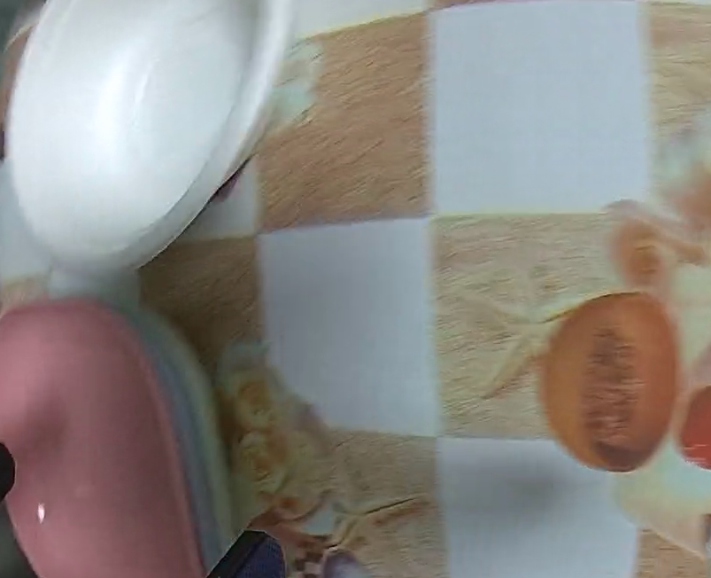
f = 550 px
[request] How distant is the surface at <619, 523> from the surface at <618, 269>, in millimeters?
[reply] 83
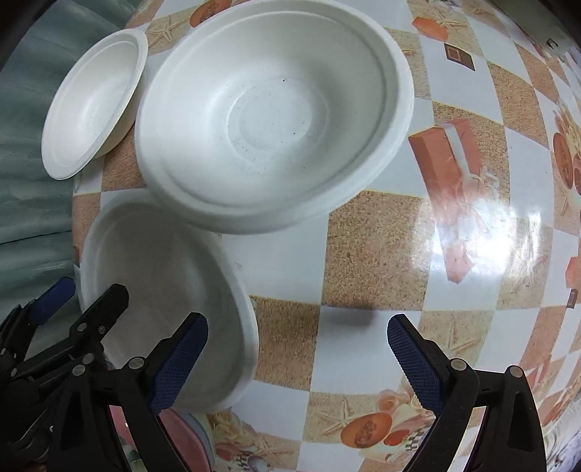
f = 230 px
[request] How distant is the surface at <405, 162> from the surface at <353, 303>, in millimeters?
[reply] 86
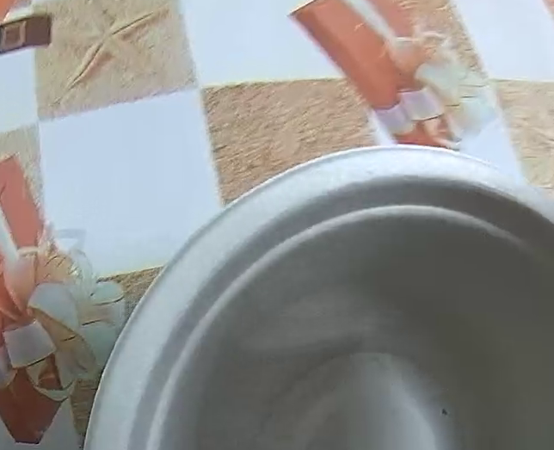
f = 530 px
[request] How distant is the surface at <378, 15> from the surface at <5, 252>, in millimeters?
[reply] 178
